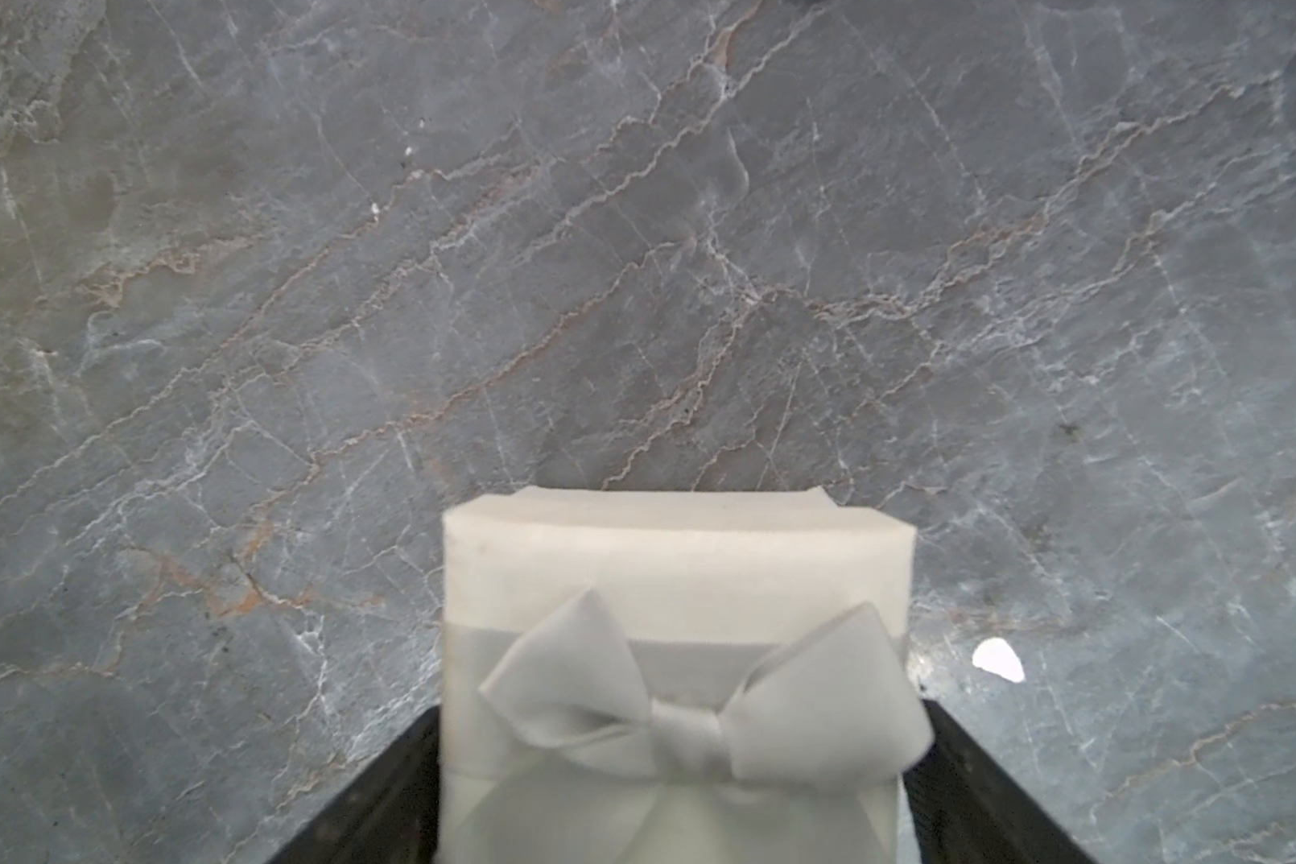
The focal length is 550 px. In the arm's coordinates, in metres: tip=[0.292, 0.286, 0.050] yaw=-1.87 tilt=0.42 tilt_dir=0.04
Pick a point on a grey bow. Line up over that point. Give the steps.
Grey bow: pixel (705, 716)
Where the gripper would land: (672, 744)
Error right in the picture ≈ 0.007 m
Error up in the picture ≈ 0.014 m
Picture right, in the arm's axes = (cos(yaw), sin(yaw)) = (cos(-1.87), sin(-1.87)) = (-0.295, -0.956)
Picture up, in the arm's axes = (-sin(yaw), cos(yaw)) = (0.956, -0.295)
Move = error right × picture right + error up × picture up = 0.007 × (-0.295, -0.956) + 0.014 × (0.956, -0.295) = (0.011, -0.011) m
New position = tip + move = (0.292, 0.286) + (0.011, -0.011) = (0.303, 0.275) m
Distance to move = √(0.011² + (-0.011)²) = 0.016 m
Lined up already (within 0.02 m)? 0.016 < 0.02, so yes
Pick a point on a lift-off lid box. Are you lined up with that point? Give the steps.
Lift-off lid box: pixel (675, 566)
Where the gripper would land: (672, 744)
Error right in the picture ≈ 0.002 m
Error up in the picture ≈ 0.033 m
Picture right, in the arm's axes = (cos(yaw), sin(yaw)) = (cos(-1.87), sin(-1.87)) = (-0.295, -0.956)
Picture up, in the arm's axes = (-sin(yaw), cos(yaw)) = (0.956, -0.295)
Move = error right × picture right + error up × picture up = 0.002 × (-0.295, -0.956) + 0.033 × (0.956, -0.295) = (0.031, -0.012) m
New position = tip + move = (0.292, 0.286) + (0.031, -0.012) = (0.323, 0.274) m
Distance to move = √(0.031² + (-0.012)²) = 0.033 m
Lined up (within 0.02 m)? 0.033 ≥ 0.02, so no
